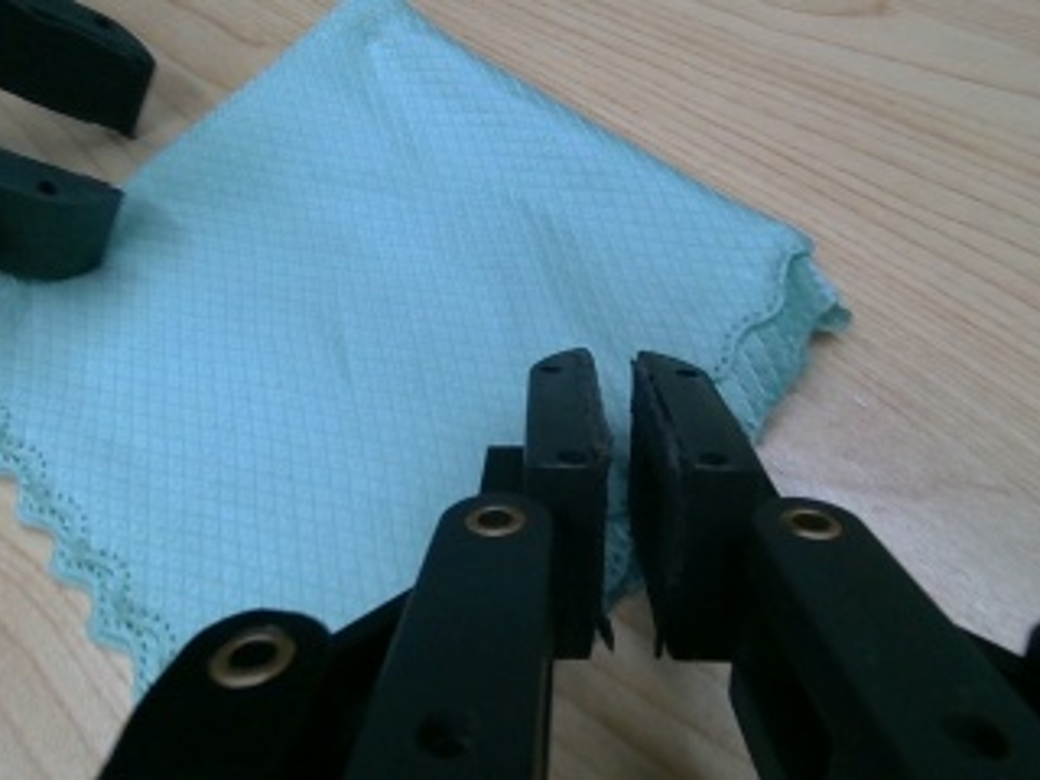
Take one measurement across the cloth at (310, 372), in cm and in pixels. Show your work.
Physical span ≈ 12.5 cm
Edges: (57, 538), (644, 154)
Span in the image = √((644 − 57)² + (538 − 154)²) = 701 px
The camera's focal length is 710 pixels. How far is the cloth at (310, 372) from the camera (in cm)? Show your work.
Distance = focal length × physical span / span in the image = 710 × 12.5 / 701 = 12.7 cm
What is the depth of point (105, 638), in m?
0.108
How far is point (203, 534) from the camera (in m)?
0.113
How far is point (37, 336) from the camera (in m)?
0.133
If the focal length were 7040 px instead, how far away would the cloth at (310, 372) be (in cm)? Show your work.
Distance = focal length × physical span / span in the image = 7040 × 12.5 / 701 = 125.5 cm
